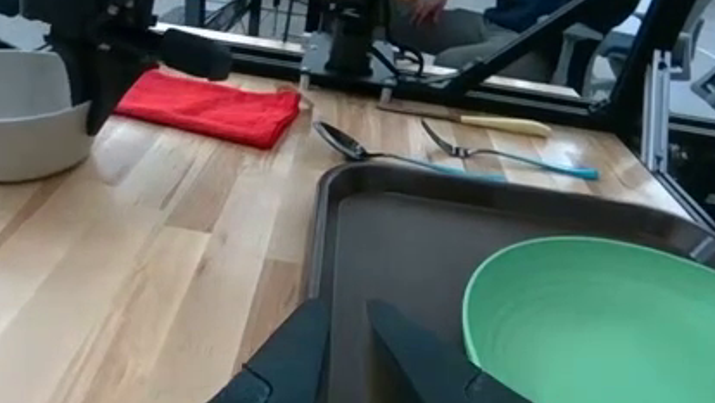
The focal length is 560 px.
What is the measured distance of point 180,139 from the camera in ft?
1.83

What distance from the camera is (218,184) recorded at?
1.614 ft

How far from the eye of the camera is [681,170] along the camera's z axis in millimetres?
819

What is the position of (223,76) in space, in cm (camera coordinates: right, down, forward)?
(-10.4, -9.6, 42.8)

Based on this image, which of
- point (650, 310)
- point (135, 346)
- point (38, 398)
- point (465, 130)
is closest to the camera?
point (38, 398)

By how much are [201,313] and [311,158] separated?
26.0 cm

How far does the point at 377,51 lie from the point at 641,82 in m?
0.34

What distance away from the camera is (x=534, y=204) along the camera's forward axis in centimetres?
54.5

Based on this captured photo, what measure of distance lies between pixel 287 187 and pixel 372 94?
306mm

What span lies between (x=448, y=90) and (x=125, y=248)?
1.703 feet

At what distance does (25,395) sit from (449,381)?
0.28 m

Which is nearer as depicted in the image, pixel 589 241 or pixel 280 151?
pixel 589 241

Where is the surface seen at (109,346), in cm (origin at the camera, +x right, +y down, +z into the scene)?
(-14.3, 8.4, 30.6)

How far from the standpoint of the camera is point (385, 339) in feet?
0.29

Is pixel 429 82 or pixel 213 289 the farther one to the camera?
pixel 429 82

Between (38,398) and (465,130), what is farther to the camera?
(465,130)

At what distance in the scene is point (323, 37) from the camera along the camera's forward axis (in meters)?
0.81

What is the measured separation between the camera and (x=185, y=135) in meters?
0.57

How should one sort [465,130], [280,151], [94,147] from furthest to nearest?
[465,130] → [280,151] → [94,147]

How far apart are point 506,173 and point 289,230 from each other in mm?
279

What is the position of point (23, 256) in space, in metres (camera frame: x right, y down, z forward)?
(-0.228, 0.037, 0.358)

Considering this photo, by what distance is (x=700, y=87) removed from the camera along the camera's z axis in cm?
354.9

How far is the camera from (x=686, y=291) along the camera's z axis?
41.9 cm
